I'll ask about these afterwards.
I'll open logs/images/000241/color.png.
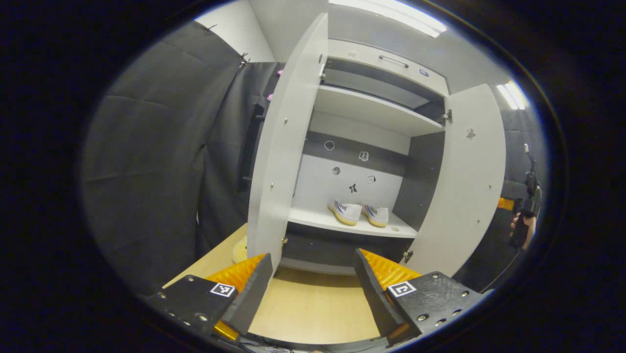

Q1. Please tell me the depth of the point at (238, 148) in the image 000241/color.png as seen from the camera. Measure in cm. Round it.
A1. 84cm

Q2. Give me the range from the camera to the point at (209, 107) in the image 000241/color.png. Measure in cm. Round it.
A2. 71cm

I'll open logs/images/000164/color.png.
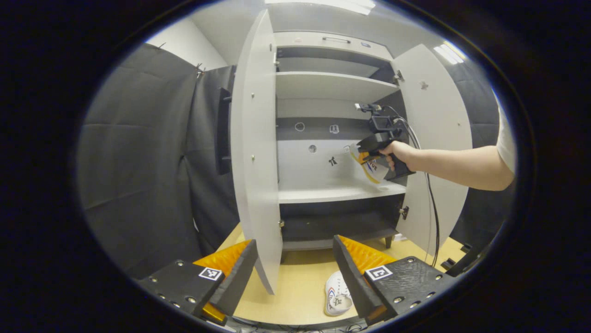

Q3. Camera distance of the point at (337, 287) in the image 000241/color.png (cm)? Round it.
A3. 49cm

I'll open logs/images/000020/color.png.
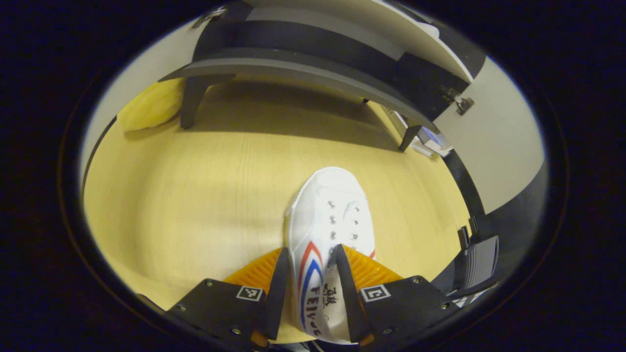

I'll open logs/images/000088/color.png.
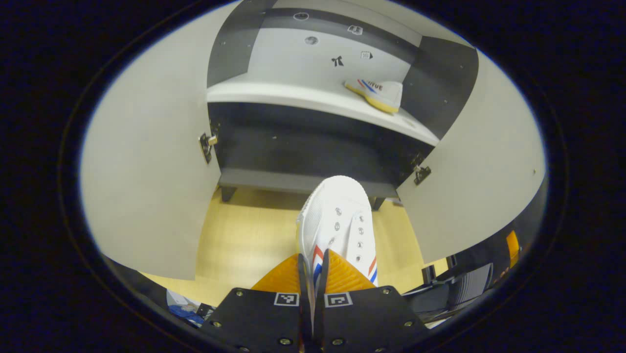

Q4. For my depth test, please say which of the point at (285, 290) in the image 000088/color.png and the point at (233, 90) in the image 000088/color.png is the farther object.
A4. the point at (233, 90) in the image 000088/color.png

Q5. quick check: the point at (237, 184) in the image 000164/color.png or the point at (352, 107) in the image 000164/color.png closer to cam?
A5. the point at (237, 184) in the image 000164/color.png

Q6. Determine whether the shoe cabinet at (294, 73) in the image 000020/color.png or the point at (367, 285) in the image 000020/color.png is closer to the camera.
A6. the point at (367, 285) in the image 000020/color.png

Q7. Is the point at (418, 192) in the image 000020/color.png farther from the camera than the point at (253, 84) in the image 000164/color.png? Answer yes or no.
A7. yes

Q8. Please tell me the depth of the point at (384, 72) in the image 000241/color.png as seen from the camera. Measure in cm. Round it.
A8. 41cm

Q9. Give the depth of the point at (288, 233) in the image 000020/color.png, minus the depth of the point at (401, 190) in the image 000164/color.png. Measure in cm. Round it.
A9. -30cm

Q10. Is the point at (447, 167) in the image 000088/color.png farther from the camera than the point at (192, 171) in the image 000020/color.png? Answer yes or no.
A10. yes

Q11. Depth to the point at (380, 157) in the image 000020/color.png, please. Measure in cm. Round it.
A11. 31cm

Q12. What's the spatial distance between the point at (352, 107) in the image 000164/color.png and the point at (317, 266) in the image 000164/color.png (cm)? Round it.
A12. 83cm

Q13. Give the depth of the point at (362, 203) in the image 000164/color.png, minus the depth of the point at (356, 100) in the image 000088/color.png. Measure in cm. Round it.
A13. 49cm

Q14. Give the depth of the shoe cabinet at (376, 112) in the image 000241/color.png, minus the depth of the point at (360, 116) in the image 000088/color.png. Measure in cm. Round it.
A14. 31cm

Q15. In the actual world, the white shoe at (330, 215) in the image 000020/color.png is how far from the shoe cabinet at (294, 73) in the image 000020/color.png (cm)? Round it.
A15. 18cm

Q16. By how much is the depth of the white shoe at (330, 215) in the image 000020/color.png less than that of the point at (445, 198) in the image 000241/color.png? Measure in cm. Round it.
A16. 23cm

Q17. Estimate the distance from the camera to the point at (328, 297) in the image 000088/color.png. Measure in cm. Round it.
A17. 6cm

